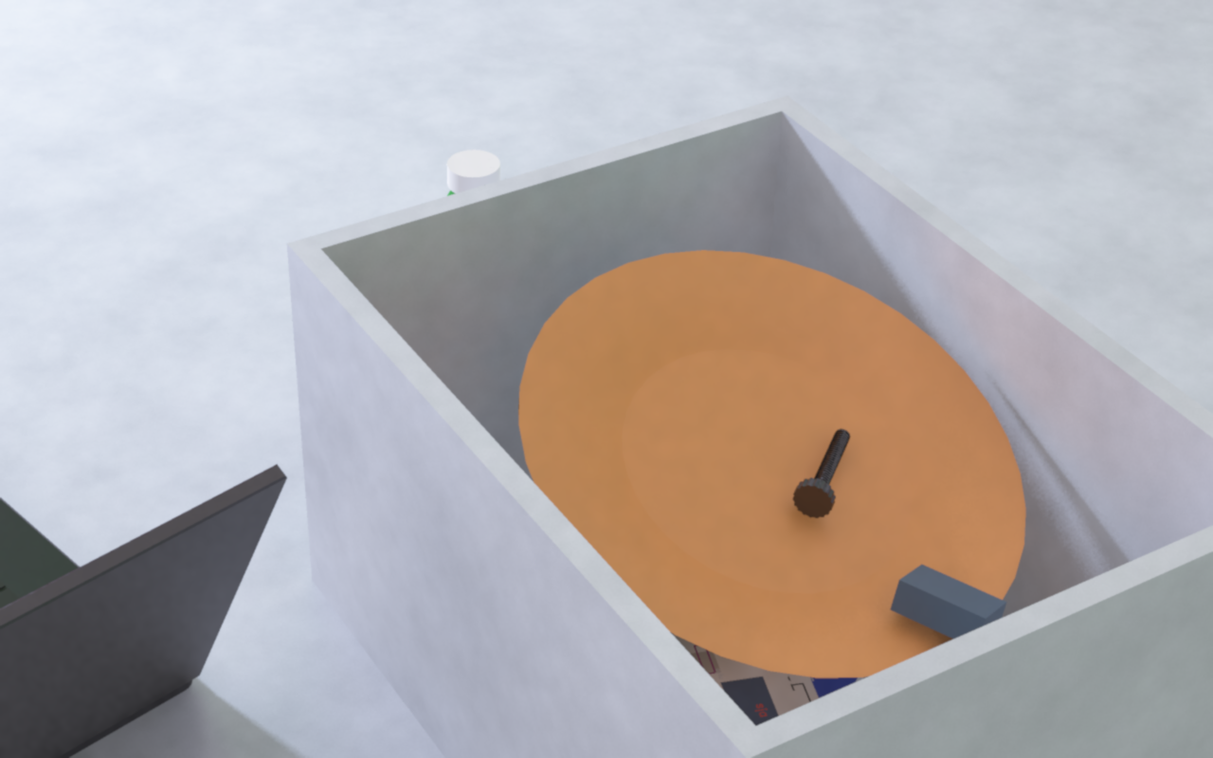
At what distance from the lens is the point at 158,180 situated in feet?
5.123

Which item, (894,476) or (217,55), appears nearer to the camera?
(894,476)

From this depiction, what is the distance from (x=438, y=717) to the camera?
1118mm

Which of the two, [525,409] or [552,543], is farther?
[525,409]

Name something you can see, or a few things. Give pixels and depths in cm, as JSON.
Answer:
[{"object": "bolt", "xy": [819, 488], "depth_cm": 103.7}]

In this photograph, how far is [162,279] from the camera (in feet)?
4.804

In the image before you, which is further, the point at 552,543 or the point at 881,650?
the point at 881,650

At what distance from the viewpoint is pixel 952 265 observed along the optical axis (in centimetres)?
112.3

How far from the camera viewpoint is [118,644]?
103.1 cm

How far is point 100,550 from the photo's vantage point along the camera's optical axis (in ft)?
4.094

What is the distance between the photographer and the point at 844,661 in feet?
3.238

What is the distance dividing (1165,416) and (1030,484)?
11.9cm

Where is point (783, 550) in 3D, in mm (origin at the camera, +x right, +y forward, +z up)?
(81, 1034, -79)

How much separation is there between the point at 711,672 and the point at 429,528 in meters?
0.179

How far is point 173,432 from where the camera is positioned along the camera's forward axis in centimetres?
133.5

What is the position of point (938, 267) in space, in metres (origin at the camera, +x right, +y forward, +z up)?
(0.168, 1.134, 0.056)

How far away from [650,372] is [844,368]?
0.103 m

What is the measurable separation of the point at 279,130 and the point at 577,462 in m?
0.673
